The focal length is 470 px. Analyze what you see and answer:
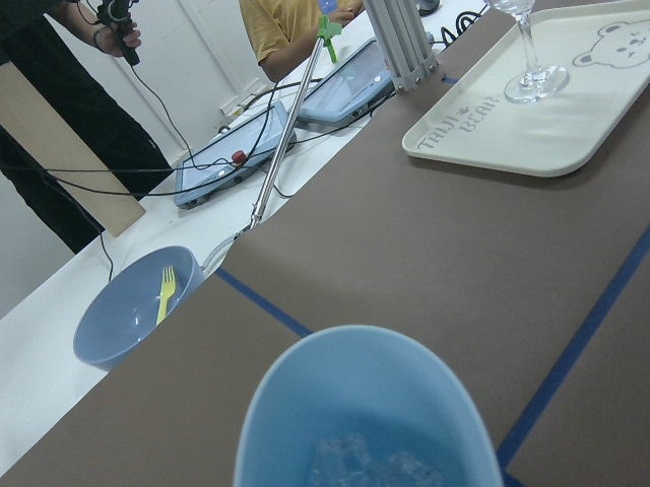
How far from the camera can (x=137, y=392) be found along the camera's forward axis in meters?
0.485

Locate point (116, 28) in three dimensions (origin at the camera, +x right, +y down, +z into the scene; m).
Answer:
(-0.508, -0.528, 1.146)

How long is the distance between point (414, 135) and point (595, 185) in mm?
225

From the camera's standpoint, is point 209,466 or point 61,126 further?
point 61,126

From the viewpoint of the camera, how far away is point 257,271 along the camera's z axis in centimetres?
53.6

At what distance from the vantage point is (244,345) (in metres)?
0.460

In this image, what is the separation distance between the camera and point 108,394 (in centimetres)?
50.4

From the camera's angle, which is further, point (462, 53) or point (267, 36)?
point (267, 36)

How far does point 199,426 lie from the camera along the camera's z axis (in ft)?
1.355

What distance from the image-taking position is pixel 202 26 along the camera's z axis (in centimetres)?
227.7

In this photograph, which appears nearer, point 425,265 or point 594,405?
point 594,405

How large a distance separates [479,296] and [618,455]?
0.143m

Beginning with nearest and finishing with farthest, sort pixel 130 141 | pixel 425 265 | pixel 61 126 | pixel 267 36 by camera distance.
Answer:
pixel 425 265, pixel 61 126, pixel 130 141, pixel 267 36

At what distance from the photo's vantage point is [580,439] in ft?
0.894

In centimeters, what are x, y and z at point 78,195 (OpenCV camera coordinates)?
(-52.5, -10.7, 100.3)

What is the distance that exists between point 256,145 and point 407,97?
412 millimetres

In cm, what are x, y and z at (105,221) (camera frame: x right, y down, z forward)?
(-48.9, -5.3, 104.8)

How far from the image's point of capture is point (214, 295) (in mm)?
540

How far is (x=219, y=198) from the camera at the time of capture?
95.8 cm

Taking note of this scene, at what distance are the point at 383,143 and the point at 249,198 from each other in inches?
14.48

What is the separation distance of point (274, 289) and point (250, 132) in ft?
2.122

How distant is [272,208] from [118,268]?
368 millimetres

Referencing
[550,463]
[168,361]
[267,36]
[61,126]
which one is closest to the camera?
[550,463]
